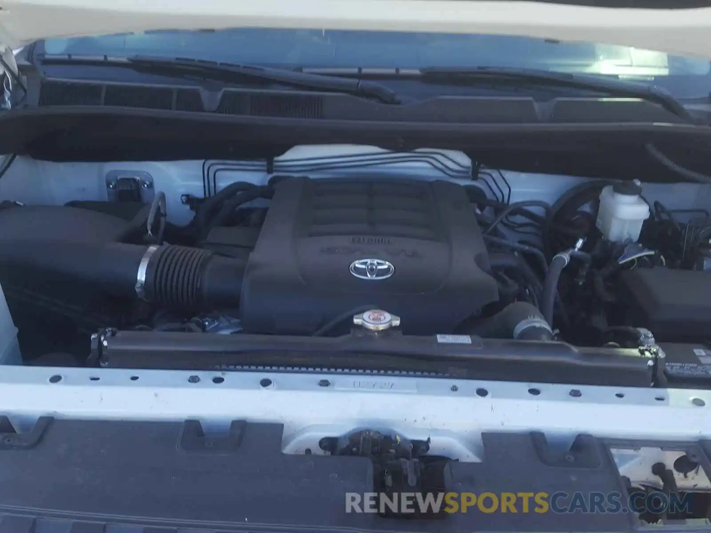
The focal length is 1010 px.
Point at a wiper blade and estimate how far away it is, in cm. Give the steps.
Pixel: (234, 74)
Edge pixels: (41, 57), (396, 94)
Size in pixels = sqrt((396 - 41)**2 + (94 - 57)**2) = 357 px
Physical size ~ 86.1 cm
Distance from the camera = focal length * physical size / size in pixels = 1010 * 86.1 / 357 = 243.6 cm
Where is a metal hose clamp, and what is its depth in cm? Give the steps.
Pixel: (144, 272)
Edge pixels: (138, 296), (152, 244)
Size in pixels = sqrt((152 - 138)**2 + (296 - 244)**2) = 54 px
Physical size ~ 11.2 cm
Distance from the camera = focal length * physical size / size in pixels = 1010 * 11.2 / 54 = 209.5 cm
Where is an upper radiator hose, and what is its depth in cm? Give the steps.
Pixel: (515, 324)
Edge pixels: (467, 330), (547, 323)
Size in pixels = sqrt((547 - 467)**2 + (330 - 323)**2) = 80 px
Physical size ~ 16.3 cm
Distance from the camera = focal length * physical size / size in pixels = 1010 * 16.3 / 80 = 205.8 cm
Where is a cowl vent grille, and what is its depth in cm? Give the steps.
Pixel: (180, 99)
Edge pixels: (41, 91), (323, 108)
Size in pixels = sqrt((323 - 41)**2 + (108 - 91)**2) = 283 px
Physical size ~ 64.6 cm
Distance from the camera = focal length * physical size / size in pixels = 1010 * 64.6 / 283 = 230.6 cm
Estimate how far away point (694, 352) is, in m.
2.035
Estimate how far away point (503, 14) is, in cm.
192.7
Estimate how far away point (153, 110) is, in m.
2.257
